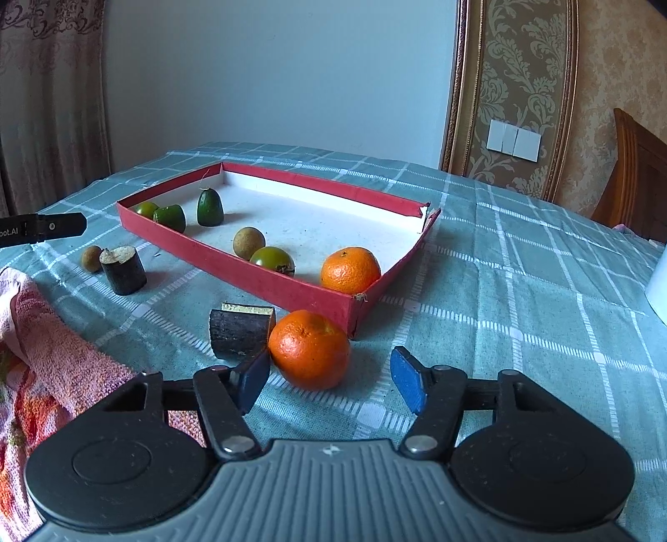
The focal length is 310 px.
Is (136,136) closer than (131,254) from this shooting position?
No

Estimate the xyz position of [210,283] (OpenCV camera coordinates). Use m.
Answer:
(-0.097, 0.005, 0.243)

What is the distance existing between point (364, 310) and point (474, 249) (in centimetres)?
19.1

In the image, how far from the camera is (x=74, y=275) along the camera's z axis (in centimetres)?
23.7

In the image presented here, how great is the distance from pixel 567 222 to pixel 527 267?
270mm

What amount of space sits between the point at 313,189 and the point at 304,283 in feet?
0.717

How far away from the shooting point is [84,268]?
0.248m

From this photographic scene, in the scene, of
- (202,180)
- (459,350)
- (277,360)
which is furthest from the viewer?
(202,180)

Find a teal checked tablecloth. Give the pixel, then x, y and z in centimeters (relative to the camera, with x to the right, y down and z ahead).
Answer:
(520, 292), at (18.2, 1.4, 25.8)

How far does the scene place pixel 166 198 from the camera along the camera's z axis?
36.3 cm

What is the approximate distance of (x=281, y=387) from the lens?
6.50 inches

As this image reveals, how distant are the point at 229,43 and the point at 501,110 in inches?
33.08

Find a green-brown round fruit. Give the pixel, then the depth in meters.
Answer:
[273, 259], 0.222 meters

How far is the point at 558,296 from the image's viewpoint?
256 mm

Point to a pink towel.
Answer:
(46, 345)

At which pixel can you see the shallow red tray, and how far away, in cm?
[234, 259], 21.5 cm

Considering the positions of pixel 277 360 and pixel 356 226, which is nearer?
pixel 277 360

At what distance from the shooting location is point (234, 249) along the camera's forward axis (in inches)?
10.39

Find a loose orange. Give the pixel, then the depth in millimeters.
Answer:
(309,349), 143 millimeters

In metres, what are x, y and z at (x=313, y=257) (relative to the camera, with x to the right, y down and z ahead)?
(-0.015, -0.019, 0.284)

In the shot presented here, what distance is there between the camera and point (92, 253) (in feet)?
0.776

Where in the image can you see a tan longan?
(249, 244)

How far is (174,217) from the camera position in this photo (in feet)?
0.934
